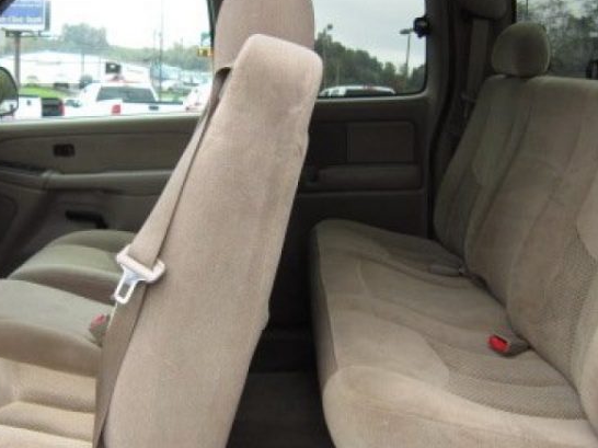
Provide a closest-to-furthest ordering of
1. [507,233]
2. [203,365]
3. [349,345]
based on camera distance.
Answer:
[203,365] < [349,345] < [507,233]

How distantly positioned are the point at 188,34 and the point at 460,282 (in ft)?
4.72

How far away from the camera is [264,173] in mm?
1219

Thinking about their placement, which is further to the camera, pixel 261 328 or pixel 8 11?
pixel 8 11

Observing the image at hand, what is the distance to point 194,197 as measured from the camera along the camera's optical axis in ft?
3.97

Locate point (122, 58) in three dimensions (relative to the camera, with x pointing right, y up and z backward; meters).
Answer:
(-0.69, 0.65, -3.23)

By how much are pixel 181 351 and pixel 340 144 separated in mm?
2165

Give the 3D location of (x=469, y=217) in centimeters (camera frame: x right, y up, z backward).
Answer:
(56, 2, -279)

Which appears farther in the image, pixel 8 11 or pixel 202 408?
pixel 8 11

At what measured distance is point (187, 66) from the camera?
10.7 ft

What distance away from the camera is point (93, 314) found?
6.76 feet

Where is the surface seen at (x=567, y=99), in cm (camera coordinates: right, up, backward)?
(70, 32, -223)

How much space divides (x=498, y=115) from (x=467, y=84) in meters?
0.57

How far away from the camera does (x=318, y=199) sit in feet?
10.8

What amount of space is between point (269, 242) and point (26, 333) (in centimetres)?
75

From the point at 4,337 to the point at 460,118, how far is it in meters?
2.15

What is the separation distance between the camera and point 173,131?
10.6 ft

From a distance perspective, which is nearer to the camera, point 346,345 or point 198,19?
point 346,345

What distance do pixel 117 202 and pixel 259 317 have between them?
207 centimetres

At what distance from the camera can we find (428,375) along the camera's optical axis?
5.49ft

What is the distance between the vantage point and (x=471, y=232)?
2.65 metres

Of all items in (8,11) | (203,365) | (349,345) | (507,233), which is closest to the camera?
(203,365)

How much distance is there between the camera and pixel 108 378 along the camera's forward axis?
1.28 m
